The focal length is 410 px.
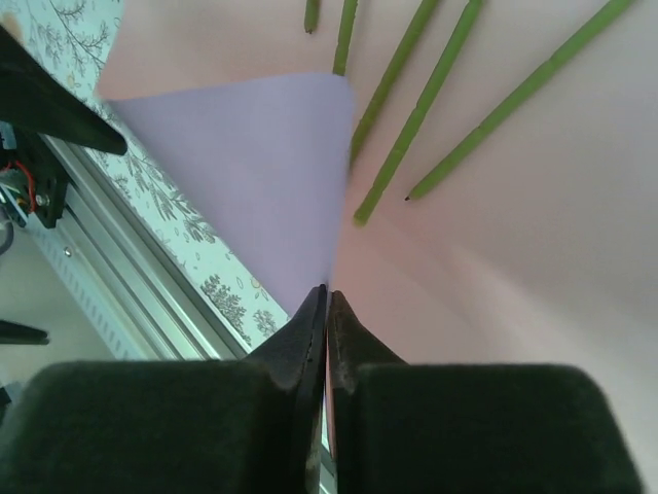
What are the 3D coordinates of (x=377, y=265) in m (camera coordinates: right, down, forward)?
(0.022, 0.009, 0.191)

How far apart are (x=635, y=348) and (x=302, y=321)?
0.119 metres

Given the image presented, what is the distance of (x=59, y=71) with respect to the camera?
31.5cm

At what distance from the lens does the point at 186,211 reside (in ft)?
0.870

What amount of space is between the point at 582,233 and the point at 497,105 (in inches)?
2.13

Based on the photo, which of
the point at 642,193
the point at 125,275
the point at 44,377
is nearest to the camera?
the point at 44,377

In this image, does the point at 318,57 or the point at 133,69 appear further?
the point at 133,69

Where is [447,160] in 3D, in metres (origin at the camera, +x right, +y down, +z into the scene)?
(0.046, -0.033, 0.158)

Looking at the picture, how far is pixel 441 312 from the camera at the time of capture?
17.8 centimetres

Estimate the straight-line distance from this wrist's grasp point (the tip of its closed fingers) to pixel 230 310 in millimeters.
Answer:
133

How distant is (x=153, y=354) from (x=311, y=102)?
0.259 meters

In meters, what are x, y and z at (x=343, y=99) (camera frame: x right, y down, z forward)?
(0.006, -0.065, 0.180)

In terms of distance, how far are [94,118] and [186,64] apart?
0.067m

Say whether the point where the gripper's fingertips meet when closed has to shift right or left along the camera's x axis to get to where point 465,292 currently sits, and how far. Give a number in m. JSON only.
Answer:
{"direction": "right", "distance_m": 0.058}

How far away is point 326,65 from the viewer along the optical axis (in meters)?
0.180

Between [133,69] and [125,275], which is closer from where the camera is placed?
[133,69]

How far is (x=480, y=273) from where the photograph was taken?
0.164 meters

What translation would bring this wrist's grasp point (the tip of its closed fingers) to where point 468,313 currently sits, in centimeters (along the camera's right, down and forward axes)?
(6.0, 1.0, 2.2)

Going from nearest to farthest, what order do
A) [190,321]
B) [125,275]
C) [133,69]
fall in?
1. [133,69]
2. [190,321]
3. [125,275]

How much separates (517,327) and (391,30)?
129mm

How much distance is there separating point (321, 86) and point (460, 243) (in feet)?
0.307

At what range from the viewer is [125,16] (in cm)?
25.2

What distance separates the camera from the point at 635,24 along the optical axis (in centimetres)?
11.9

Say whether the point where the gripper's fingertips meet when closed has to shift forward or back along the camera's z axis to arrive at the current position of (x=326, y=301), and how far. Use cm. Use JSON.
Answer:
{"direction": "back", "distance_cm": 2.1}

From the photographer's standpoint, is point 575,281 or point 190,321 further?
point 190,321

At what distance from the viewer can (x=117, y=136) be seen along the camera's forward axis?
0.201m

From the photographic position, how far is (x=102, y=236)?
1.120 feet
